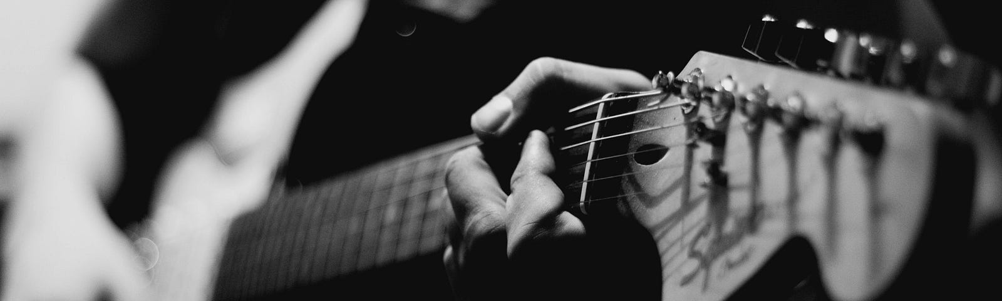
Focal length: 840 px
what is distance of the tuning machine button seen at (861, 55) to the camera
Answer:
24.0 cm
So how far away from us is the tuning peg seen at (806, 47) in this picture?
Answer:
26.4 cm
Please tell me the depth of pixel (783, 185) as seen from the camera.
Answer:
26.1 cm
What depth would a depth sensor at the camera report for pixel (838, 116)?
Answer:
24.3 cm
